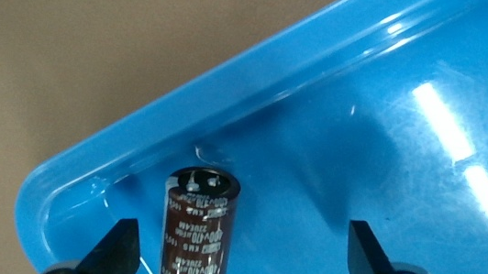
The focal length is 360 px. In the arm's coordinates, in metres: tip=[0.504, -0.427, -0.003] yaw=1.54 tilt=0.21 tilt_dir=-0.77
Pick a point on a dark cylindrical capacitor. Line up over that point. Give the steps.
Dark cylindrical capacitor: pixel (200, 230)
Spot straight below the gripper: (244, 238)
Offset right in the image ≈ -0.012 m
Offset up in the image ≈ 0.021 m
Image right, in the arm's axes = (cos(yaw), sin(yaw)) = (cos(1.54), sin(1.54)) = (0.031, 1.000)
Image up, in the arm's axes = (-sin(yaw), cos(yaw)) = (-1.000, 0.031)
Move = offset right × image right + offset up × image up = -0.012 × (0.031, 1.000) + 0.021 × (-1.000, 0.031) = (-0.021, -0.011) m
New position = tip + move = (0.504, -0.427) + (-0.021, -0.011) = (0.483, -0.438) m
Length of the move = √((-0.021)² + (-0.011)²) = 0.024 m
Lined up already (within 0.02 m)? 0.024 ≥ 0.02, so no
